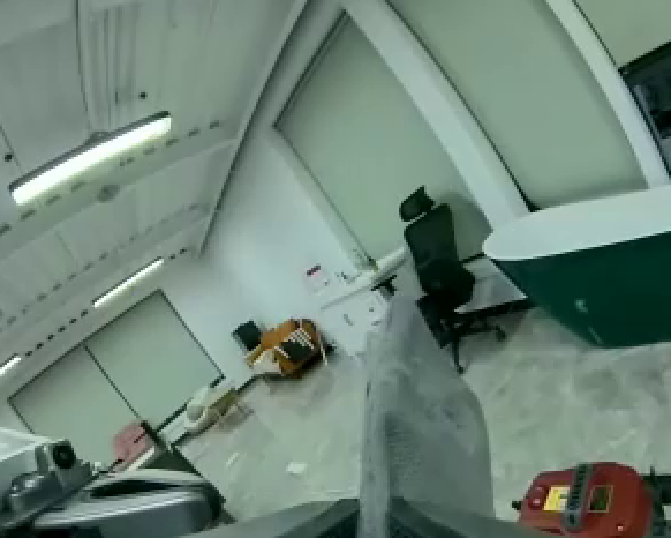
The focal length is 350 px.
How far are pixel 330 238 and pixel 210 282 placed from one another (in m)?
3.404

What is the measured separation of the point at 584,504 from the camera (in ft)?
1.460

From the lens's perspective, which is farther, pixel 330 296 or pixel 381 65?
pixel 330 296

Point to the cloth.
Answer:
(386,504)

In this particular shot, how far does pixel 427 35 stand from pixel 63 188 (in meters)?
3.064

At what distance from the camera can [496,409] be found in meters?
1.537

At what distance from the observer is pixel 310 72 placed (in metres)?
3.032

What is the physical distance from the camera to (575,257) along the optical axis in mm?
1271

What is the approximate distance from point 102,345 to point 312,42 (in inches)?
220.90

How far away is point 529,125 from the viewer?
1.976 metres

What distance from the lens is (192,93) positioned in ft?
9.356

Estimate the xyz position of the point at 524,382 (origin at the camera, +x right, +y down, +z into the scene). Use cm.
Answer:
(99.5, 57.1, 160.4)

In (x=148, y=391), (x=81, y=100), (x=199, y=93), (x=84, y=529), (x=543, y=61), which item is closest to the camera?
(x=84, y=529)

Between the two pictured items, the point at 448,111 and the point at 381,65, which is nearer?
the point at 448,111

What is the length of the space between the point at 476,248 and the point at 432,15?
170.2 cm

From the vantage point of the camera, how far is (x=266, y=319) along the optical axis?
6.134 meters

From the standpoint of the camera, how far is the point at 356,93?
2.806 metres

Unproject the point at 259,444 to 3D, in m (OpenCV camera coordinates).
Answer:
(-0.793, 1.725, 3.180)
